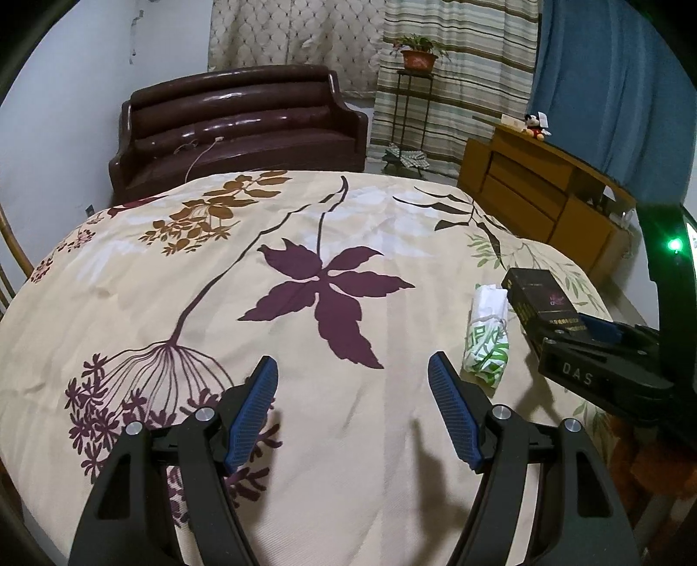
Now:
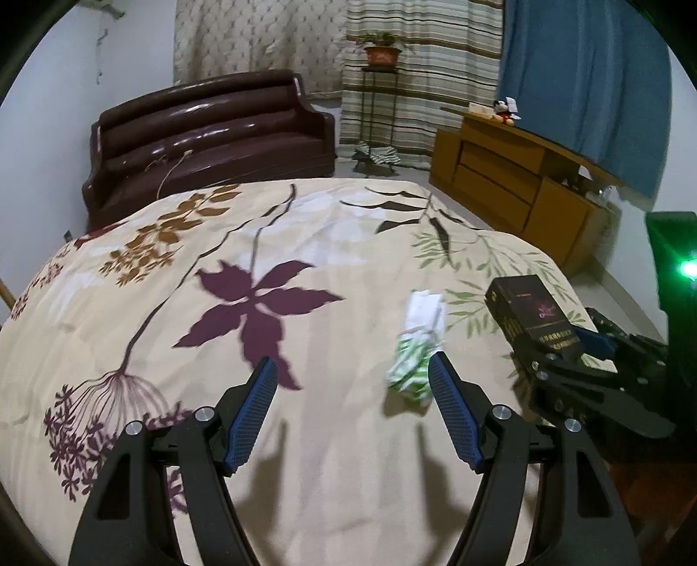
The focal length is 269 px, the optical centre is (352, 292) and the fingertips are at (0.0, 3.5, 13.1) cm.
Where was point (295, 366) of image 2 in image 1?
[374, 346]
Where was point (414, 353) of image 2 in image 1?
[492, 337]
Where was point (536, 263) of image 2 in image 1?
[572, 274]
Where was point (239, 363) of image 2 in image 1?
[317, 340]
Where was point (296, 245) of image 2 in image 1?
[363, 233]
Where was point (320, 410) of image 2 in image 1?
[402, 390]
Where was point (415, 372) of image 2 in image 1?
[492, 355]
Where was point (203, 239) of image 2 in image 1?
[261, 217]
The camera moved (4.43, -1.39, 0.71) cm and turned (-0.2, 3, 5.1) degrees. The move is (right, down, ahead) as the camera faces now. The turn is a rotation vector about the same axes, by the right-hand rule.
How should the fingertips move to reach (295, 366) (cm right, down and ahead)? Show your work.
Same point in image 1: (374, 346)
Lens distortion: small
With the camera's turn undone = (374, 346) rotated by (0.2, -3, -5.1) degrees = (365, 343)
Disparity in x = 365 - 295 = 70 px
Pixels from centre = 365 - 352 = 13 px
Depth = (focal length · move right - pixels from centre · move ahead) / disparity = (269 · 4.43 - 13 · 0.71) / 70 = (1191.67 - 9.23) / 70 = 1182.44 / 70 = 16.9 cm
Right of the camera ≈ -3.8 cm
Down from the camera ≈ 4.9 cm
From the fingertips = (right, down, depth) - fingertips = (-3.8, 4.9, 16.9) - (0.0, 3.5, 13.1) = (-3.8, 1.4, 3.8) cm
Between the fingers? no
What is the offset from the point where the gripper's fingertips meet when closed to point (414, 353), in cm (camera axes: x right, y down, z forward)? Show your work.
Same point in image 1: (492, 337)
Lens distortion: too large to triangulate
Depth ≈ 14.3 cm
Right of the camera ≈ 3.4 cm
Down from the camera ≈ 3.4 cm
From the fingertips = (right, down, depth) - fingertips = (3.4, 3.4, 14.3) - (0.0, 3.5, 13.1) = (3.4, -0.1, 1.2) cm
Between the fingers? maybe
